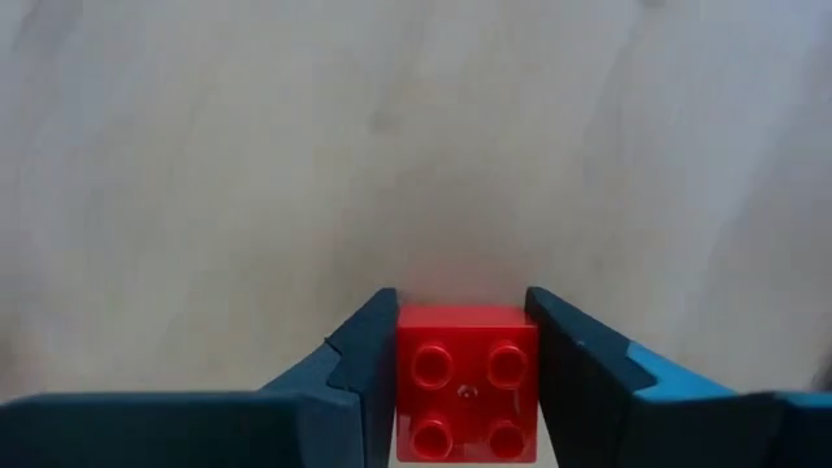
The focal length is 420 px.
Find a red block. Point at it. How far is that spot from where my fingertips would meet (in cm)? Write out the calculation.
Where the fingertips would meet: pixel (458, 311), depth ≈ 11.0 cm
Red block: pixel (466, 346), depth ≈ 8.8 cm
Forward = object depth - fingertip depth = 8.8 - 11.0 = -2.2 cm
Right of the fingertips ≈ 0.0 cm
Down from the fingertips ≈ 0.3 cm
Straight-line distance = √(forward² + right² + down²) = √((-2.2)² + 0.0² + 0.3²) = 2.2 cm
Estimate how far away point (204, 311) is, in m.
0.117
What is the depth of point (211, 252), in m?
0.115
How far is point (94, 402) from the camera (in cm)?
3.6
